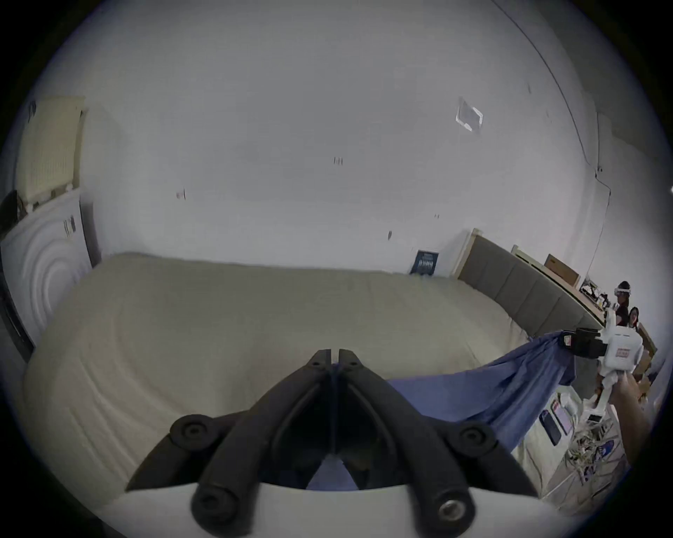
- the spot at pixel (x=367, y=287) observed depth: 84 centimetres.
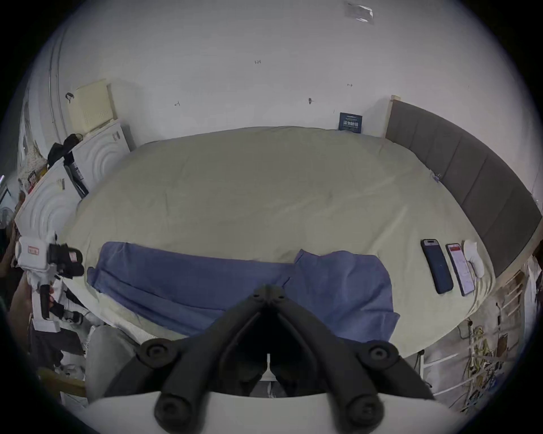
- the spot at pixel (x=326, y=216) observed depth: 36 centimetres.
